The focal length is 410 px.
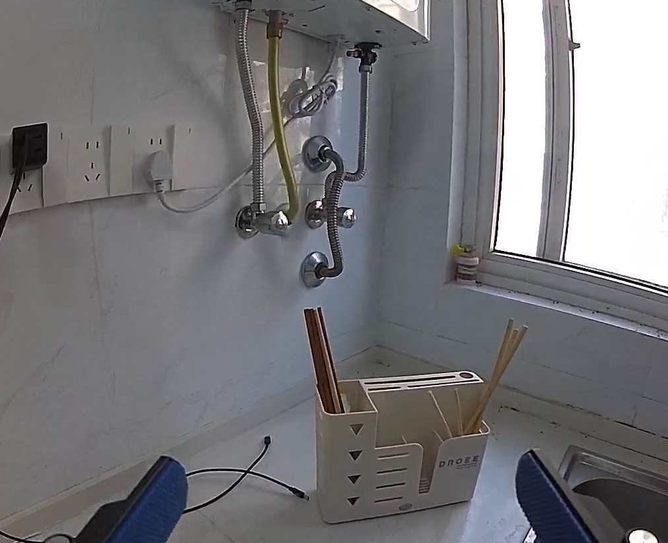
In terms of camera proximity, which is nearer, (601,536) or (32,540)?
(601,536)

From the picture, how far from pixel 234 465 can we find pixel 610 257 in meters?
0.797

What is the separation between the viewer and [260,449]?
0.602 m

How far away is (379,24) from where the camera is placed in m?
0.554

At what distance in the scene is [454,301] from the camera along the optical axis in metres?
0.803

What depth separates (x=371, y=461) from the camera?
42.6cm

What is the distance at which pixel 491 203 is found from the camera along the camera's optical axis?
2.603ft

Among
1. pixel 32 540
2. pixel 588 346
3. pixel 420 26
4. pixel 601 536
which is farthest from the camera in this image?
pixel 588 346

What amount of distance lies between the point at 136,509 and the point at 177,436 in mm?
558

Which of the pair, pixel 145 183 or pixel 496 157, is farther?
pixel 496 157

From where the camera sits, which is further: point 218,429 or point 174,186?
point 218,429

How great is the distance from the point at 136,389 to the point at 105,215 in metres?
0.239

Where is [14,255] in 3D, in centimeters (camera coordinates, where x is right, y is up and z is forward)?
(-35.9, 3.8, 35.8)

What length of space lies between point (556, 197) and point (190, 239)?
680 millimetres

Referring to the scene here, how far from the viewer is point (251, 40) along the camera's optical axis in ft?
1.762

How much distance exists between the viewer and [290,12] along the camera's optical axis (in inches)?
20.16

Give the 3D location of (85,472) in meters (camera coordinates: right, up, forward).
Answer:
(-0.354, -0.259, 0.439)

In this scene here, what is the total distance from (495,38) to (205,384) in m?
0.875

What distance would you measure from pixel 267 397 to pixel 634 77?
0.966m

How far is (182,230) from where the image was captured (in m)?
0.529

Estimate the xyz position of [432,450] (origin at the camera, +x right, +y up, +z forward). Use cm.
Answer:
(12.1, -21.7, 45.6)

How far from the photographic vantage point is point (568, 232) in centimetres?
74.4

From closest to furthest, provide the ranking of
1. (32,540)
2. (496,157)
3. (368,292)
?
(32,540), (496,157), (368,292)
